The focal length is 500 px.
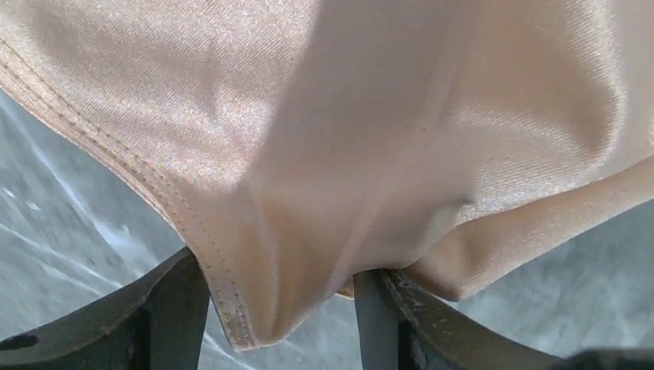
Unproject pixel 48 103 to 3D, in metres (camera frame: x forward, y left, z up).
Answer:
(0.122, 0.071, 0.021)

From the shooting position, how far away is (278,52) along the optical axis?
0.110 m

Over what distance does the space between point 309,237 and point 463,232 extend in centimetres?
3.9

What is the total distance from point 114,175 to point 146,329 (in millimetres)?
79

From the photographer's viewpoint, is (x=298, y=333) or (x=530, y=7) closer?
(x=530, y=7)

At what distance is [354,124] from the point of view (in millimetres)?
116

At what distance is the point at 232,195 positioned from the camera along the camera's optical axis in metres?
0.132

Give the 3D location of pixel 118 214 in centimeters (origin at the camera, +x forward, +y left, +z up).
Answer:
(16.3, 7.0, -1.0)

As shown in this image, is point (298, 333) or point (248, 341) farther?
point (298, 333)

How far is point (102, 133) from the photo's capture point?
0.414 ft

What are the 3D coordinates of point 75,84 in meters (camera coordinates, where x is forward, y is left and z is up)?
(0.119, 0.062, 0.025)

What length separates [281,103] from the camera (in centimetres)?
11.6

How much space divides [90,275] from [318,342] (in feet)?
0.304

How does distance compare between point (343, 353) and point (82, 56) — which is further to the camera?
point (343, 353)

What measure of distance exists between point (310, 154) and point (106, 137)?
5.4cm

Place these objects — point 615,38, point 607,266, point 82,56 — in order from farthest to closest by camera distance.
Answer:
point 607,266
point 82,56
point 615,38

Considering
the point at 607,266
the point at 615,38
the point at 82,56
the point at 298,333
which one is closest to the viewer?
the point at 615,38

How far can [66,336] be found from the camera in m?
0.076

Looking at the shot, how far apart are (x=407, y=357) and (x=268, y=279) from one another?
0.225ft

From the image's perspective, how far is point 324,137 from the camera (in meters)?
0.119

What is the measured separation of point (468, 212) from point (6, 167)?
0.146 metres

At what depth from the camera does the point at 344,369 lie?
19.5 cm

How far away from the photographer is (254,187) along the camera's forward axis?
0.129 m
